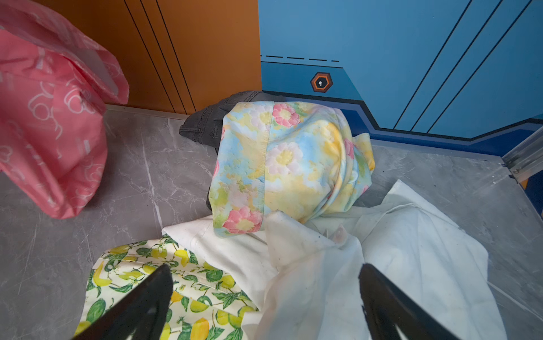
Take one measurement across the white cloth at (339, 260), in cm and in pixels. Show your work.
Real span ≈ 40.5 cm
Edges: (205, 260), (487, 260)
Span in the image = 487 − 205 = 282 px
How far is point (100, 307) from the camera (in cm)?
22.8
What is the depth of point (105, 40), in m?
0.455
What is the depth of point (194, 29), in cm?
39.3
